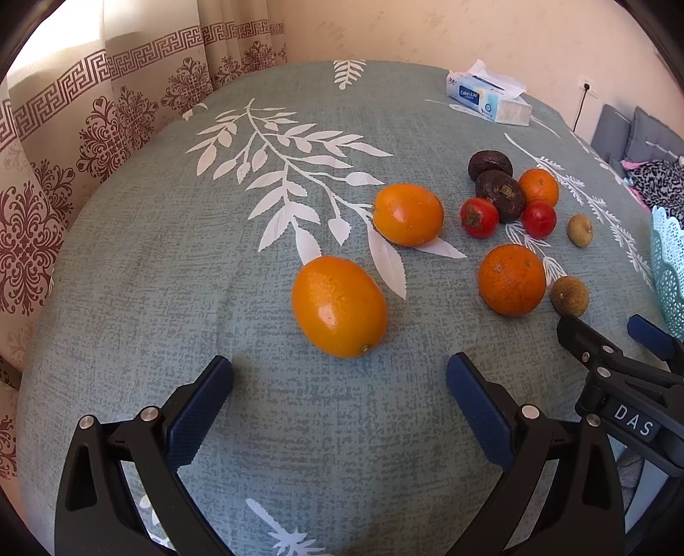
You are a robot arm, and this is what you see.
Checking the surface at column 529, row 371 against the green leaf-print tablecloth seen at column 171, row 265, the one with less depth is the surface at column 529, row 371.
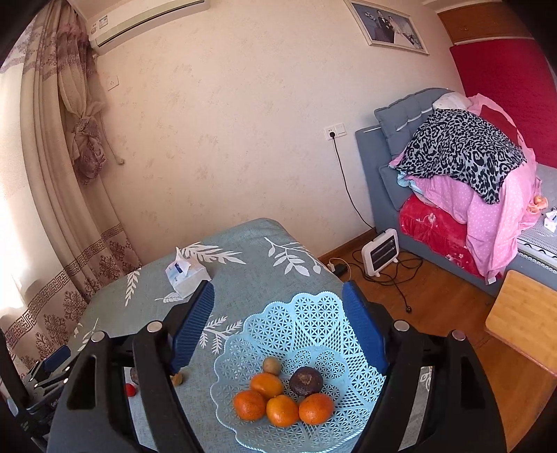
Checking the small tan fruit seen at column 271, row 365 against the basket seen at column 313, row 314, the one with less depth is the small tan fruit.
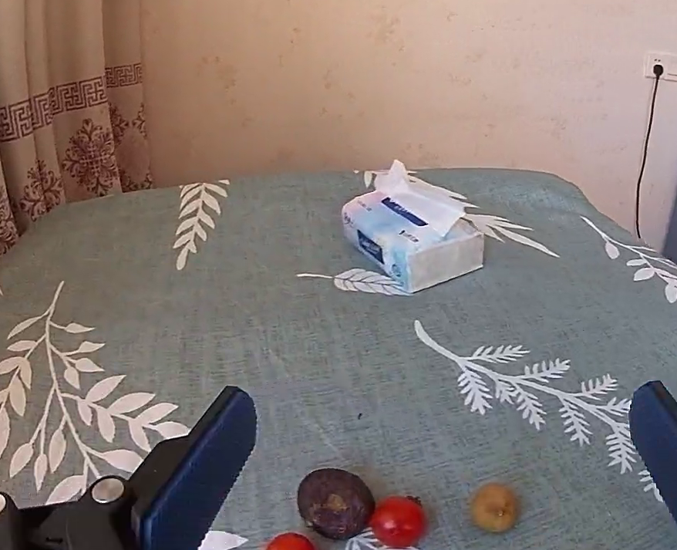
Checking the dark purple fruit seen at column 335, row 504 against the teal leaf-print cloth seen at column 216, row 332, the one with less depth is the dark purple fruit.
